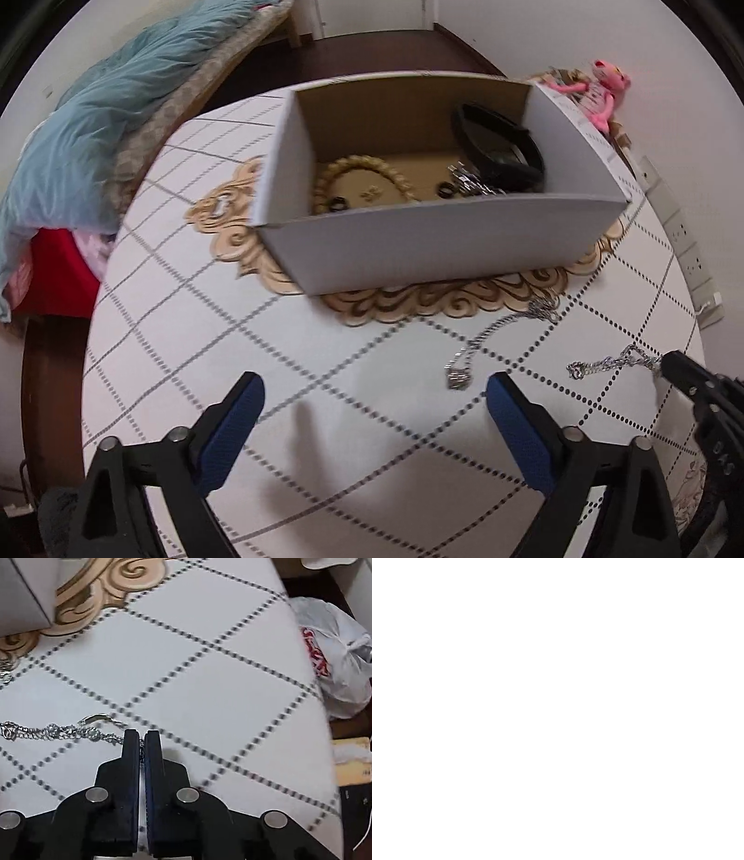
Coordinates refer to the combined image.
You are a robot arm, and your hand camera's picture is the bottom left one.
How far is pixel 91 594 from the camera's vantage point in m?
0.170

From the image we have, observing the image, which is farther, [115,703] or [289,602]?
[289,602]

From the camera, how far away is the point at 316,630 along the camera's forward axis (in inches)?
19.34

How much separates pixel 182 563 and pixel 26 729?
0.494ft

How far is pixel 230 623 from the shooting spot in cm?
16.6

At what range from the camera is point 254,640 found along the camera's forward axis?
0.163 meters

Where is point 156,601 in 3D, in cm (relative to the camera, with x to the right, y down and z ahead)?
(-1.7, -6.7, 16.9)

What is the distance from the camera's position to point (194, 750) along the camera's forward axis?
143mm

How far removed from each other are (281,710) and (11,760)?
152 millimetres

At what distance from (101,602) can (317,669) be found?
413 mm

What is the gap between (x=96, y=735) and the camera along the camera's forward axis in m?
0.143

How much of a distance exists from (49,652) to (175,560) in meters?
0.108

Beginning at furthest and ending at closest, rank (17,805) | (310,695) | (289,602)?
1. (289,602)
2. (310,695)
3. (17,805)

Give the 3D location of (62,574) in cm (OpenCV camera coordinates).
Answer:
(-8.8, -9.7, 17.5)

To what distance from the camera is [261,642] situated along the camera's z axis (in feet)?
0.534

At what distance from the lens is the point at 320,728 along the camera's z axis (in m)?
0.148

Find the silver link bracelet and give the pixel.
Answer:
(56, 731)
